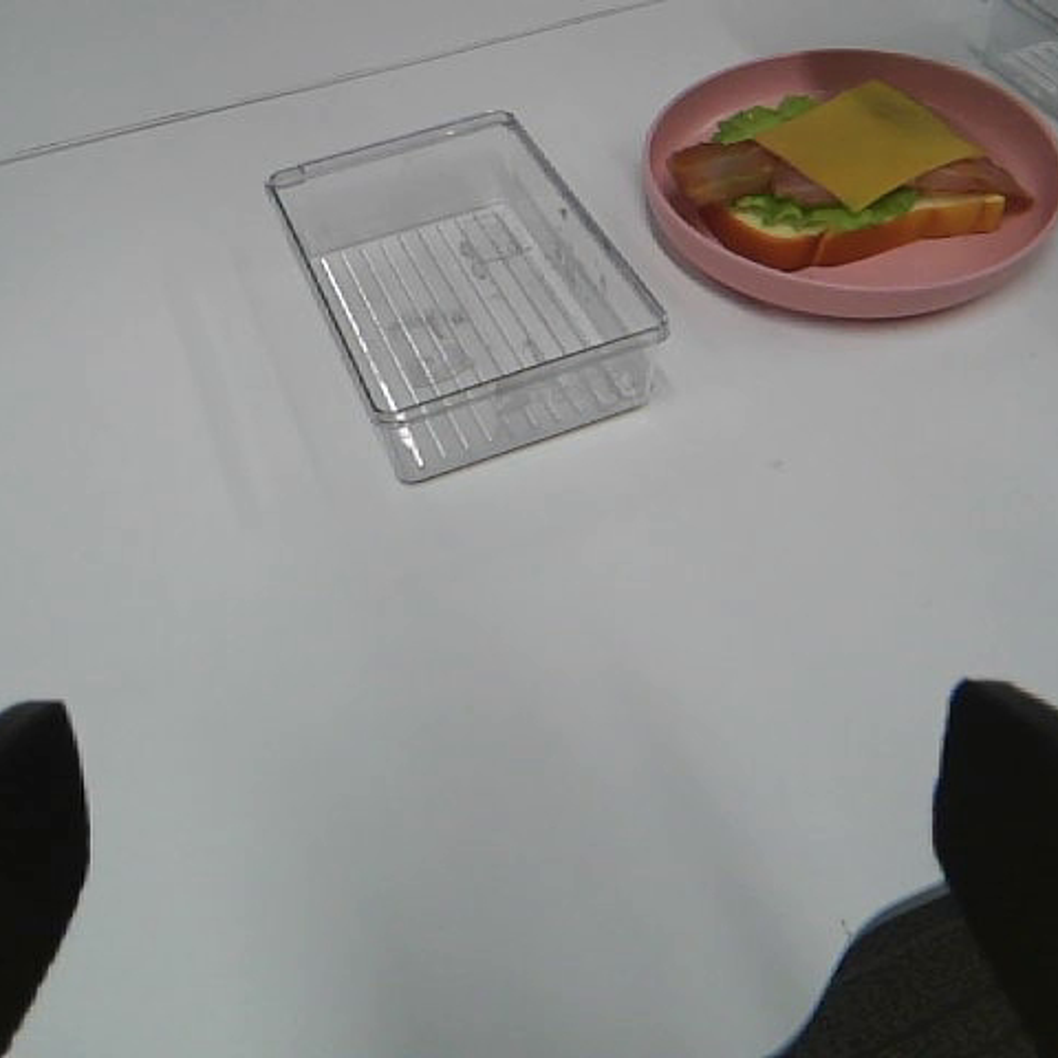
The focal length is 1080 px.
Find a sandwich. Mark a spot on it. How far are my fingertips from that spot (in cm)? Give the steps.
Where the fingertips would meet: pixel (504, 766), depth ≈ 12.1 cm
Sandwich: pixel (805, 181), depth ≈ 54.4 cm
Ahead = object depth - fingertip depth = 54.4 - 12.1 = 42.3 cm
Right of the fingertips ≈ 14.9 cm
Down from the fingertips ≈ -18.1 cm
Straight-line distance = sqrt(ahead^2 + right^2 + down^2) = sqrt(42.3^2 + 14.9^2 + (-18.1)^2) = 48.4 cm
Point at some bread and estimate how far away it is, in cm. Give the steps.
Location: (785, 247)
Edge pixels: (720, 238), (998, 226)
Size in the image = sqrt((998 - 720)^2 + (238 - 226)^2) = 278 px
Actual size ≈ 13.9 cm
Depth = focal length * actual size / size in the image = 1080 * 13.9 / 278 = 54.0 cm
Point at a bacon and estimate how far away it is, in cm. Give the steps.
Location: (713, 175)
Edge pixels: (675, 178), (775, 164)
Size in the image = sqrt((775 - 675)^2 + (178 - 164)^2) = 101 px
Actual size ≈ 5.0 cm
Depth = focal length * actual size / size in the image = 1080 * 5.0 / 101 = 53.5 cm
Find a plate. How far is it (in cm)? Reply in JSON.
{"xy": [937, 274], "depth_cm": 53.7}
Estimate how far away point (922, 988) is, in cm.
34.7
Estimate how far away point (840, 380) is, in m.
0.500
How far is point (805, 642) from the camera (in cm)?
41.0
